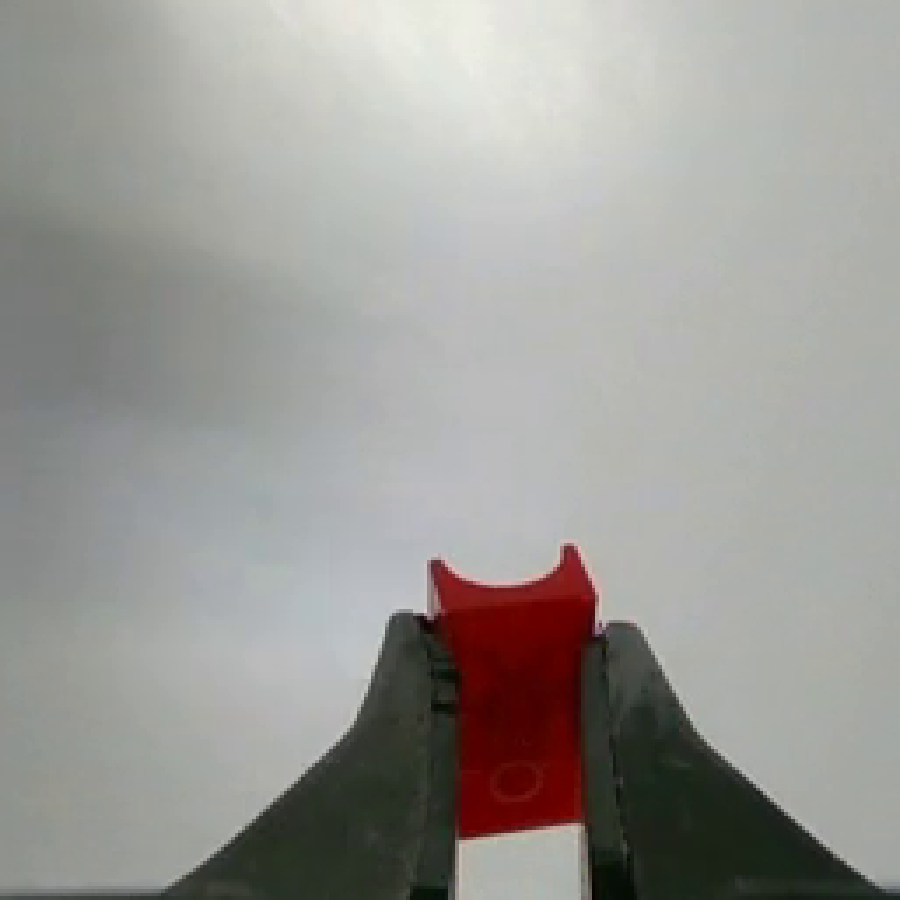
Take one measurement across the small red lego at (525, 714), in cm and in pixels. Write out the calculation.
Real span: about 2.3 cm
Opposite edges: (512, 585), (538, 829)
Apparent span = sqrt((538 - 512)^2 + (829 - 585)^2) = 245 px
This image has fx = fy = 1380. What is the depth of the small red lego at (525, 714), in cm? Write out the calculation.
Depth = focal length * real span / apparent span = 1380 * 2.3 / 245 = 13.0 cm
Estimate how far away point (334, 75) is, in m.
0.240
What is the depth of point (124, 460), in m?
0.250
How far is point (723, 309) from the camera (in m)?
0.280
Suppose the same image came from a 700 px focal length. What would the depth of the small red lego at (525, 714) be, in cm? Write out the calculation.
Depth = focal length * real span / apparent span = 700 * 2.3 / 245 = 6.6 cm
